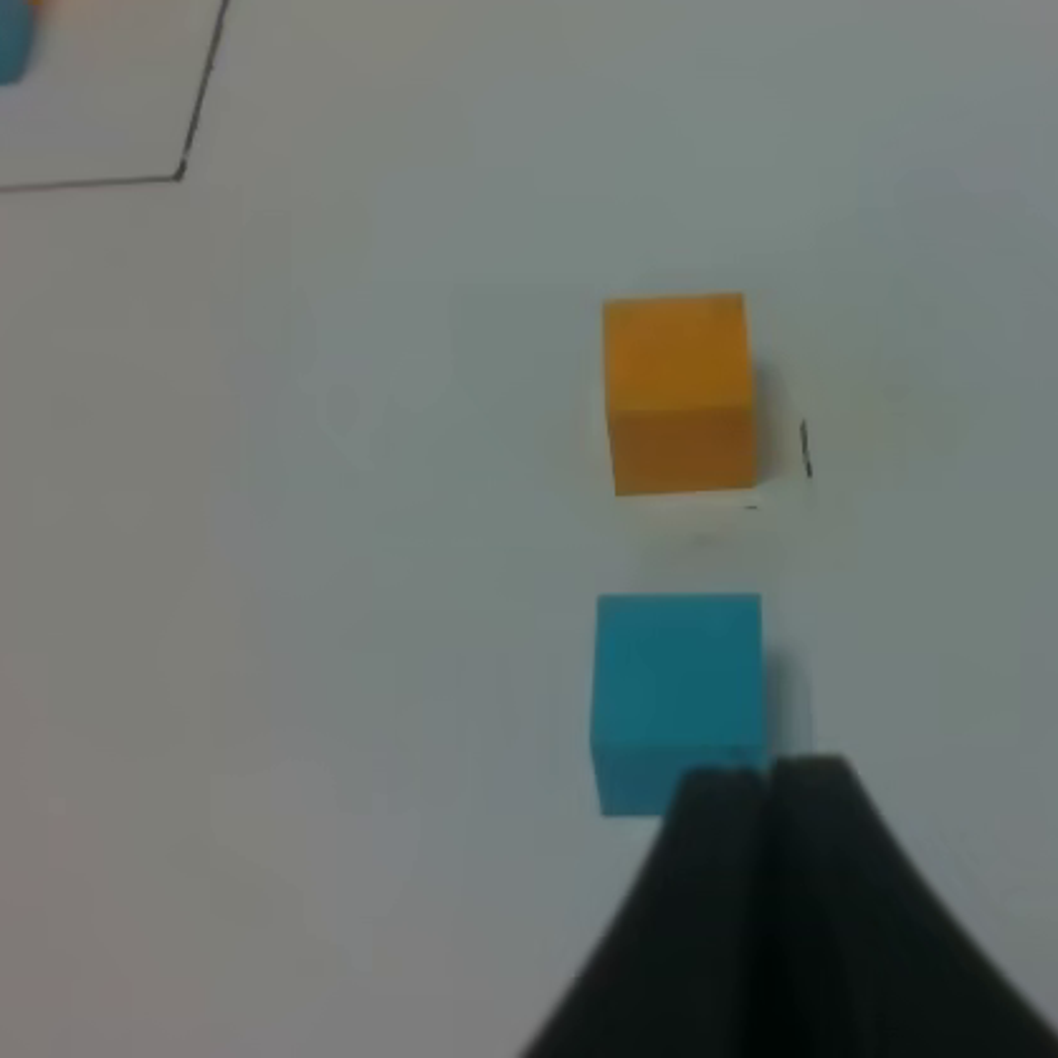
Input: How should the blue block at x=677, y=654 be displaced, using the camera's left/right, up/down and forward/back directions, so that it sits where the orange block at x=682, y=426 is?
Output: Right 0.1 centimetres, up 5.6 centimetres, forward 4.6 centimetres
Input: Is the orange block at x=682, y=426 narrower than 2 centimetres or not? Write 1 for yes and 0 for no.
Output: 0
